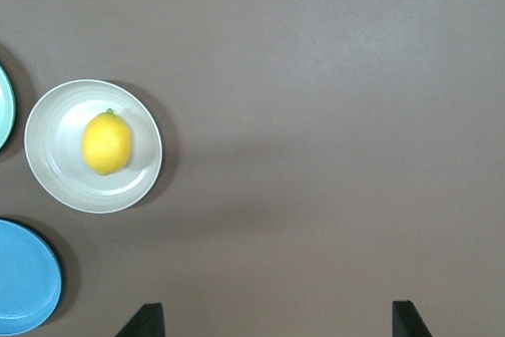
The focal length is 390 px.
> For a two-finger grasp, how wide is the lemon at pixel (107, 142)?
Just about 6.9 centimeters.
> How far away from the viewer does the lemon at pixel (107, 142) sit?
I'd say 52.2 centimeters.
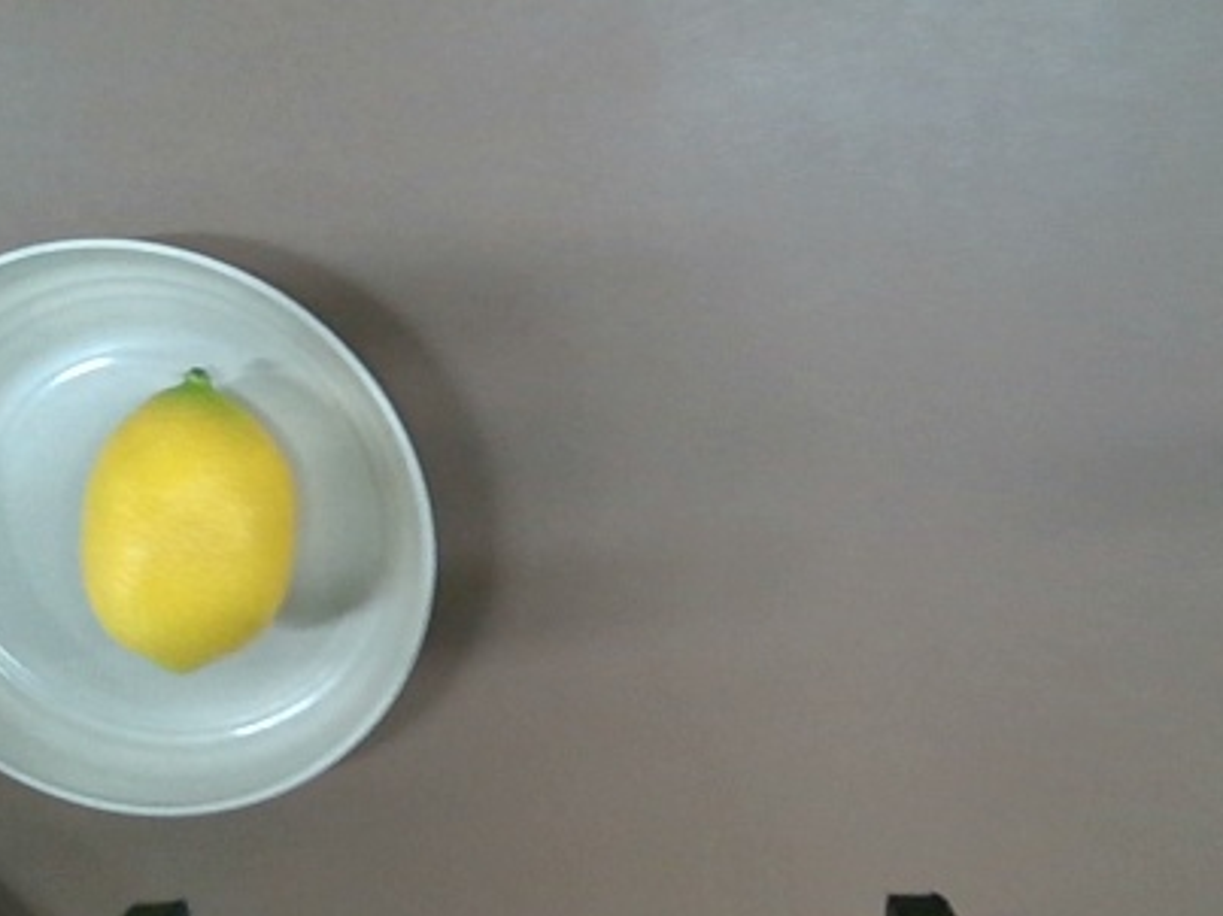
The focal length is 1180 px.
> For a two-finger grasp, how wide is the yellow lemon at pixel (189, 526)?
Just about 6.1 centimeters.
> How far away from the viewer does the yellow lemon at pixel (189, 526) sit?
I'd say 34.2 centimeters.
